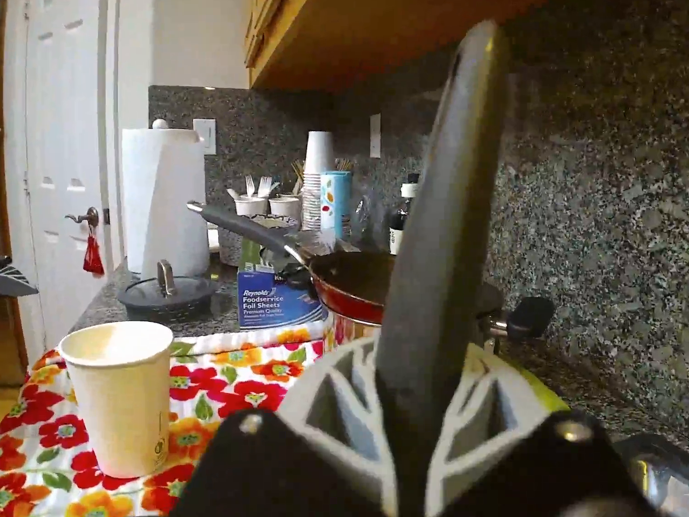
Working up from the photo's lower edge, would the white paper cup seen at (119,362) be met later than the handle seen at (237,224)?
=> no
Printing this photo line by line beginning at the top, would the white paper cup start printing later than the handle?
=> yes
With one ping from a sonar on the camera, would it pick up the echo off the handle before the one off the white paper cup?
=> no
